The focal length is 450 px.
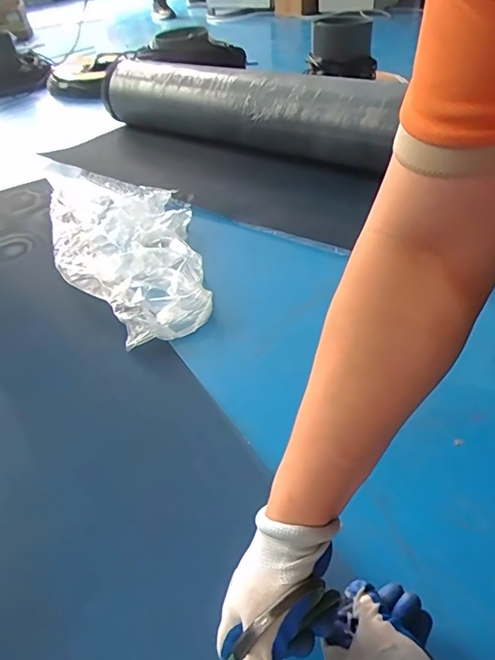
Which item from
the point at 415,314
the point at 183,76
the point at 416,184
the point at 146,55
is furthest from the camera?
the point at 146,55

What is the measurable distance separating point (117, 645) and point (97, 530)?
176 millimetres

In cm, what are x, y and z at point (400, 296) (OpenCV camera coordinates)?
(9.8, -2.1, 28.9)

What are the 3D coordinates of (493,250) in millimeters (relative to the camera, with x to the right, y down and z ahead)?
(154, -50, 282)

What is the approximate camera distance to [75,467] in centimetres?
64.9

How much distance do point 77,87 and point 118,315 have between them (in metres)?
1.446

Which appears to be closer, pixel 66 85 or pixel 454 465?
pixel 454 465

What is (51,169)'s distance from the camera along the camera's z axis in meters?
1.240

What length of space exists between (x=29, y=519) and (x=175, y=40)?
1503 millimetres

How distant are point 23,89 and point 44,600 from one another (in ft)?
6.309

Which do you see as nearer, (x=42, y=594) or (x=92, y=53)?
(x=42, y=594)

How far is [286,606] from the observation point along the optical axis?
11.64 inches

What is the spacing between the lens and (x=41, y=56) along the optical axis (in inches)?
81.08

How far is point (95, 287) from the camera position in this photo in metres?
0.817

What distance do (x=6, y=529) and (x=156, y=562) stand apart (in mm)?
222

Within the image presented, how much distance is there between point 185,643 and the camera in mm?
692

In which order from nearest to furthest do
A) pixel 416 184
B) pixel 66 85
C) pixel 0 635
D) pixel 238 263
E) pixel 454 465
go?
pixel 416 184
pixel 454 465
pixel 0 635
pixel 238 263
pixel 66 85

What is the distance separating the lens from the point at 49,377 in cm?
72.6

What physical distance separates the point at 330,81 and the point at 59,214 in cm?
69.7

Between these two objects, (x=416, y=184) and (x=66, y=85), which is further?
(x=66, y=85)

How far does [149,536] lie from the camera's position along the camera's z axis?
27.14 inches

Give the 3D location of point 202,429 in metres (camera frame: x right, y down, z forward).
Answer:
(-0.067, 0.146, 0.666)

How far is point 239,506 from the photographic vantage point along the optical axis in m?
0.718
